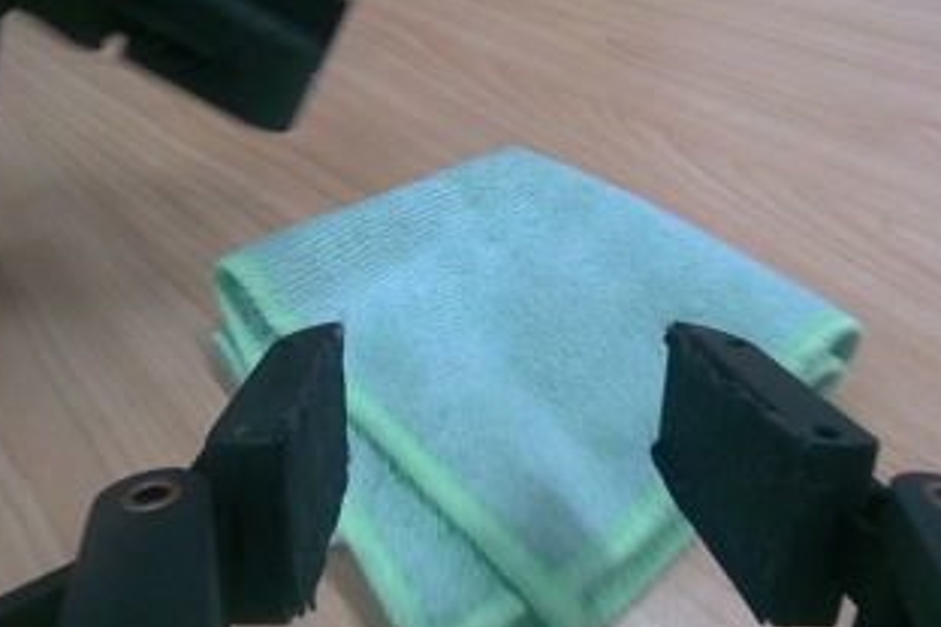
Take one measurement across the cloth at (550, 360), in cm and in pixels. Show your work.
Real size ~ 12.4 cm
Endpoints: (433, 177), (677, 558)
Apparent size = sqrt((677 - 433)**2 + (558 - 177)**2) = 452 px
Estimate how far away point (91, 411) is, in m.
0.187
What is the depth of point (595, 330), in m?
0.164
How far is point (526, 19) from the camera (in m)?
0.342
